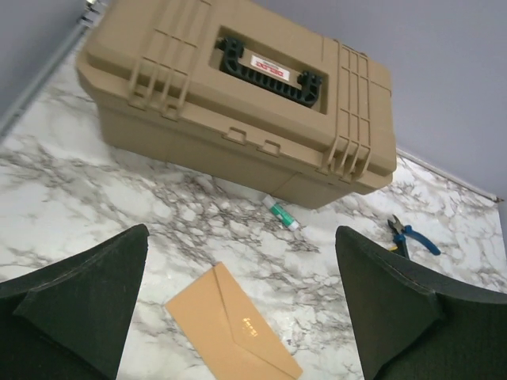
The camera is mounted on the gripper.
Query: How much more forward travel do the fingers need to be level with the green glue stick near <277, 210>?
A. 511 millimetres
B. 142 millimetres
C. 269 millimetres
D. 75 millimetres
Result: C
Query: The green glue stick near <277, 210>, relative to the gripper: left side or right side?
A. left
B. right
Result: B
